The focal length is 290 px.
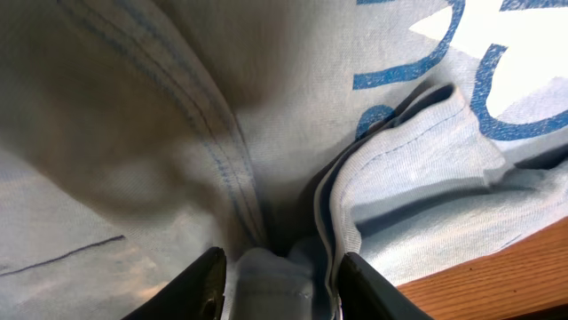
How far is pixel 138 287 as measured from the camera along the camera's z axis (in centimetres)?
13.2

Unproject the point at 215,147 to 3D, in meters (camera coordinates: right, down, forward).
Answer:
(-0.022, -0.004, 0.090)

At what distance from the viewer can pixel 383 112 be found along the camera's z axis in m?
0.097

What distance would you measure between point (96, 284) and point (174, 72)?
105mm

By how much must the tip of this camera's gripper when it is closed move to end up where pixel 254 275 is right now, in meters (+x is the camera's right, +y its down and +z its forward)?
(-0.009, 0.004, 0.001)

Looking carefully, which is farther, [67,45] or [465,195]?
[465,195]

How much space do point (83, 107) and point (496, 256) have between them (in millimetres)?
220

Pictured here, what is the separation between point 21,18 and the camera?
0.066 meters

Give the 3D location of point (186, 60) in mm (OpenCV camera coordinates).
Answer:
(-26, -26, 75)

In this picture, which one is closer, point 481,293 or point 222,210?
point 222,210

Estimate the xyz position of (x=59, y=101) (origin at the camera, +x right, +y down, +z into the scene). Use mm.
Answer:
(-60, -16, 77)

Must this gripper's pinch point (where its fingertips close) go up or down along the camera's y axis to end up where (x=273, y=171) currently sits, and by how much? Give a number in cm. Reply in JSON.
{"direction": "up", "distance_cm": 3.0}

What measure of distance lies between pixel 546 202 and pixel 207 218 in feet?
0.433

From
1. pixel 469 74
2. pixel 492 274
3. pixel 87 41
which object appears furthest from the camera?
pixel 492 274

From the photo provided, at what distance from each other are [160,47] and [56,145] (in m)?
0.043

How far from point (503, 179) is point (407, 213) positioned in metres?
0.042

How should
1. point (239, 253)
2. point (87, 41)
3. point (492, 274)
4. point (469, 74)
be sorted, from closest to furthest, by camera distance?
point (87, 41) < point (469, 74) < point (239, 253) < point (492, 274)

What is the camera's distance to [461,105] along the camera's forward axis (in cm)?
9.1

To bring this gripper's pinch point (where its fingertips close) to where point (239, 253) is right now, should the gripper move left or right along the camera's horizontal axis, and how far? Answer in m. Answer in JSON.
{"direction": "left", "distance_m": 0.018}

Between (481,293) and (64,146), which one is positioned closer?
(64,146)

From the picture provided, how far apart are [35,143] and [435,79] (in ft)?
0.403

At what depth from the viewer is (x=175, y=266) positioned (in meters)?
0.115

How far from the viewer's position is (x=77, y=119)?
3.13 inches

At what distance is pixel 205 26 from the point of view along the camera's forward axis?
0.074 m

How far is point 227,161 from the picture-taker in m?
0.094

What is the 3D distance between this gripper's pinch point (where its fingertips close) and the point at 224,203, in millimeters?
29

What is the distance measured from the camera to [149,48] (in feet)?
0.232
